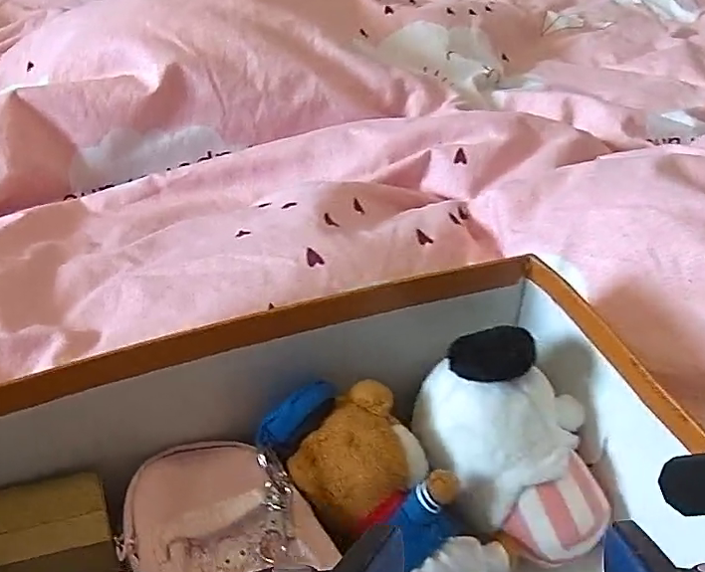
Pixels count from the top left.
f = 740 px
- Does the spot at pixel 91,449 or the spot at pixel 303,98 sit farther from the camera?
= spot at pixel 303,98
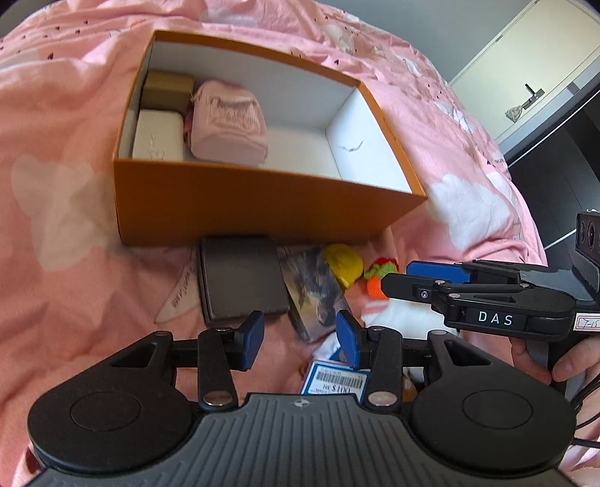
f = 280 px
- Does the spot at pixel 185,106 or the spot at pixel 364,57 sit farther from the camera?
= spot at pixel 364,57
